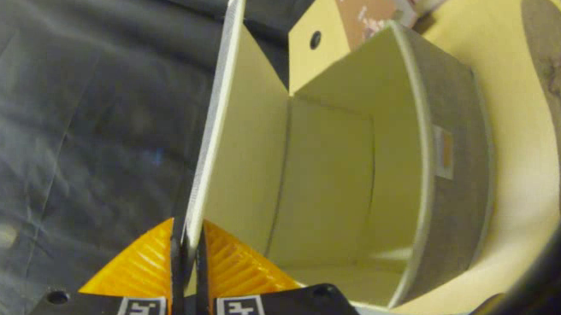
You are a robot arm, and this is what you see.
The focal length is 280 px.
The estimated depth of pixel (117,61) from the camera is 0.781 meters.
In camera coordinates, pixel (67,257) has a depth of 0.692 meters.
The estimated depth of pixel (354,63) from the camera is 0.280 meters.
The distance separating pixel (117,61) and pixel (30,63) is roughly 0.361 meters.
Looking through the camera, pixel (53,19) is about 0.680 meters away.
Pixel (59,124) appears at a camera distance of 0.702 meters.
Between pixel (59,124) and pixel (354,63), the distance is 0.900 meters.
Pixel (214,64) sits 0.903 meters from the camera.
